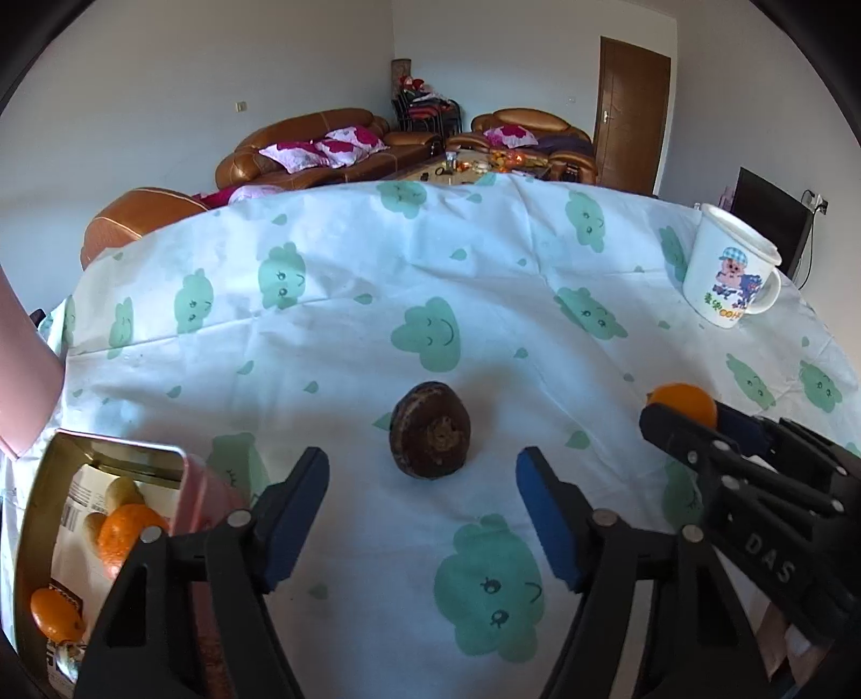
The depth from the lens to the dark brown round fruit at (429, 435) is 14cm.
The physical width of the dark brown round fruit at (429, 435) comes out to 4cm.
